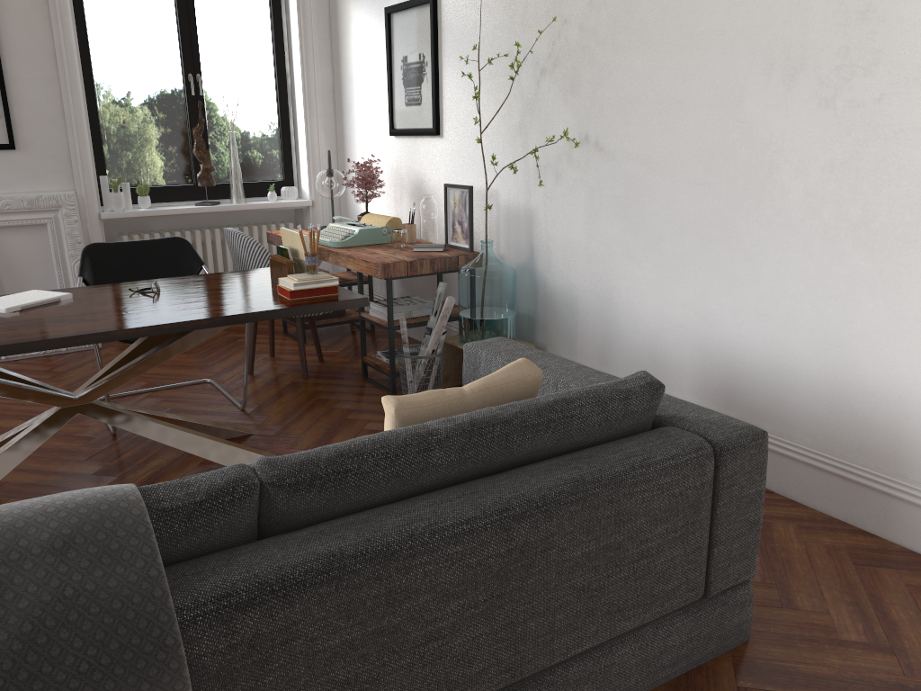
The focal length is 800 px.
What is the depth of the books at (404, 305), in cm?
456.3
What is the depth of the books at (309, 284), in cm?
340.4
